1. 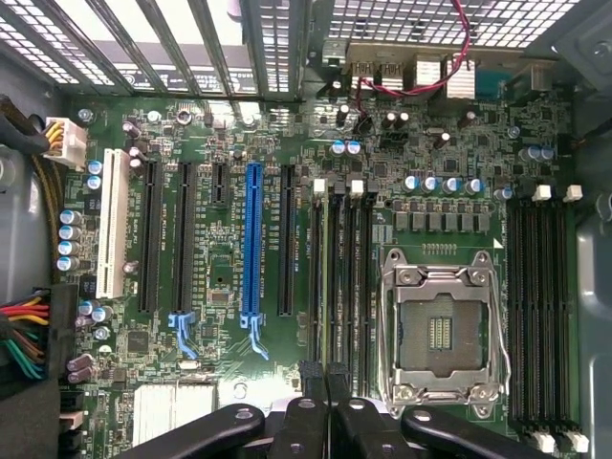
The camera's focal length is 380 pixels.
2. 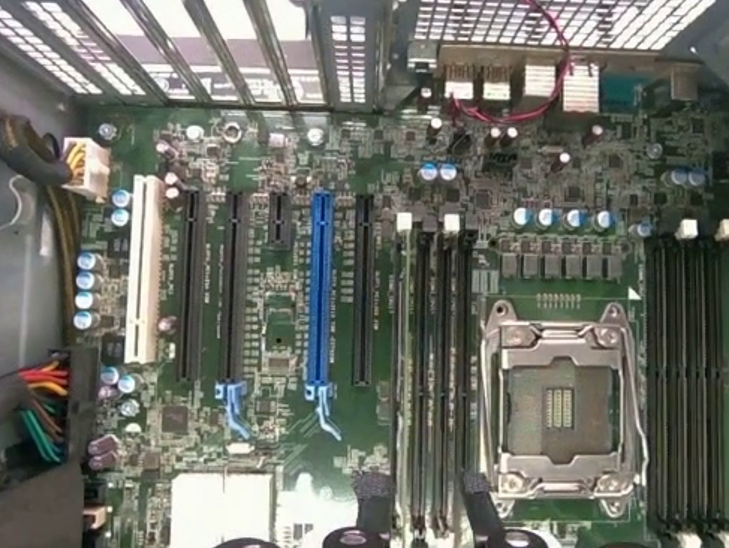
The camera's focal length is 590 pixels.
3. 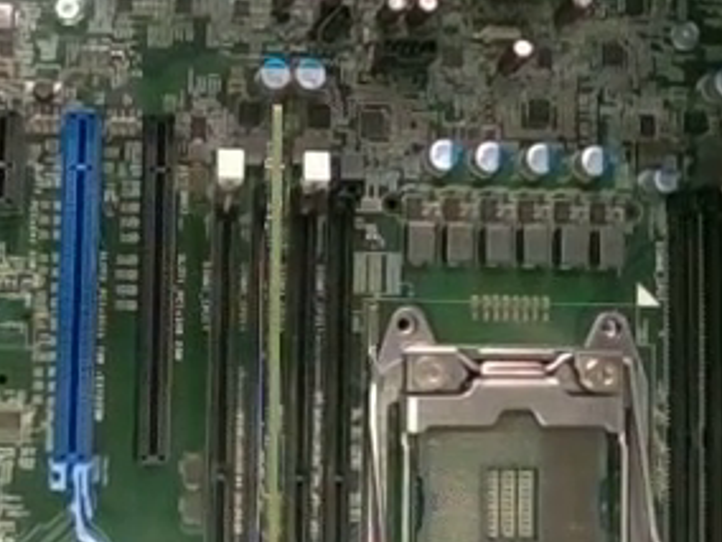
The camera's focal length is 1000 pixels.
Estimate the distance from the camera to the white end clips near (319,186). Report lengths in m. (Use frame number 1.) Estimated at 0.217 metres.
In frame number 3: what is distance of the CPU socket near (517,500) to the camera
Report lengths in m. Somewhere near 0.276 metres.
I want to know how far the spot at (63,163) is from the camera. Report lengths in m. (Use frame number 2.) I'd say 0.249 metres.
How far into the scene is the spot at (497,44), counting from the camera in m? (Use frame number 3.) 0.282 metres.
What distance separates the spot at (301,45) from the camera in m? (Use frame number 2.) 0.225 metres.
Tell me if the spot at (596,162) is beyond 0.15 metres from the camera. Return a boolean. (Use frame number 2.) true
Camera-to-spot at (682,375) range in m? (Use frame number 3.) Depth: 0.285 metres.
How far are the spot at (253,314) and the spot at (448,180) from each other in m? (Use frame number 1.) My estimate is 0.143 metres.
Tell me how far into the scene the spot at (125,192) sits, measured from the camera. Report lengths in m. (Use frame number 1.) About 0.226 metres.
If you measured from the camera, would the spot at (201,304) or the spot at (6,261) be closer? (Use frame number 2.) That's the spot at (6,261).
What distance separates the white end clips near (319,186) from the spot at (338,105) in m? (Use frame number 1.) Somewhere around 0.061 metres.
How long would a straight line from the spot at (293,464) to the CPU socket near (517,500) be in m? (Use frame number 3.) Approximately 0.061 metres.
